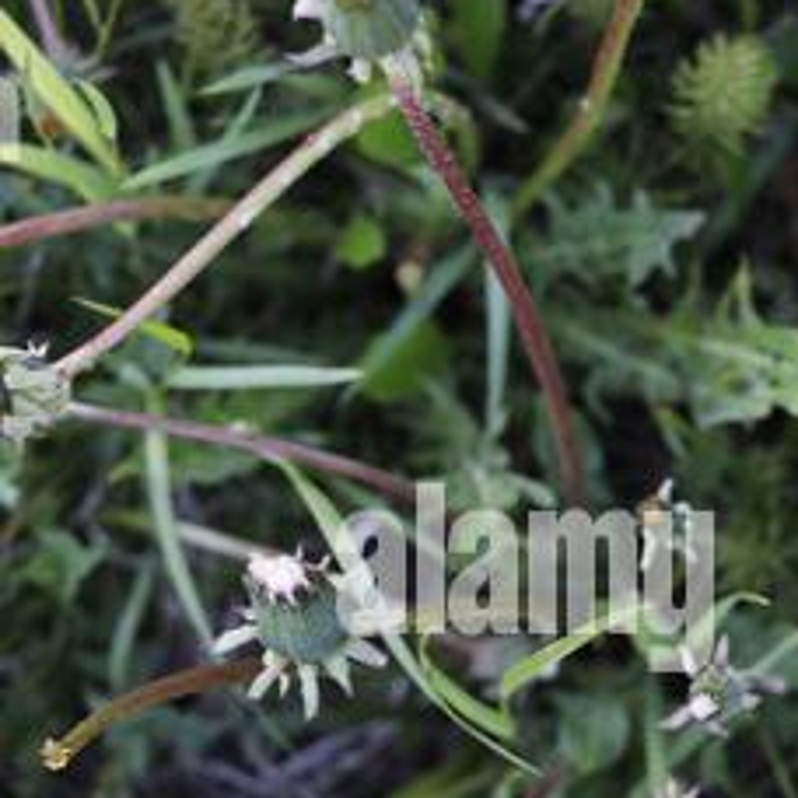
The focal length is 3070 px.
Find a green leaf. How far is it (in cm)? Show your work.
Pixel: (397, 642)
Edge pixels: (278, 463), (526, 771)
Size in the image = √((526 − 278)² + (771 − 463)²) = 395 px
True size ≈ 7.0 cm
Depth = focal length × true size / size in the image = 3070 × 7.0 / 395 = 54.4 cm
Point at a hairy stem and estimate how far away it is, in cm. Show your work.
Pixel: (502, 274)
Edge pixels: (393, 64), (582, 498)
Size in the image = √((582 − 393)² + (498 − 64)²) = 473 px
True size ≈ 7.5 cm
Depth = focal length × true size / size in the image = 3070 × 7.5 / 473 = 48.7 cm
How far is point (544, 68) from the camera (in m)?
0.614
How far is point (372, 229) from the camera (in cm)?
59.9
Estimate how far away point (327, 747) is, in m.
0.633
